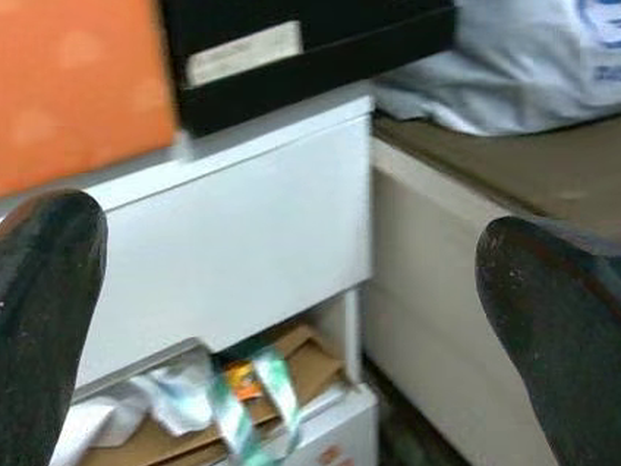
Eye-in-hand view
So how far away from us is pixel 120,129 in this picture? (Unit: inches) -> Roughly 13.1 in.
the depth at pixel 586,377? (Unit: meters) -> Around 0.078 m.
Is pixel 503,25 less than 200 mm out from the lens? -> No
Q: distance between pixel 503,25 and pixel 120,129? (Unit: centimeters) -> Estimated: 27.5 cm.
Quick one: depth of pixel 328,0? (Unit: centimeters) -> Close to 35.4 cm.
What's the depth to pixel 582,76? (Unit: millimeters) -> Maybe 437 mm.
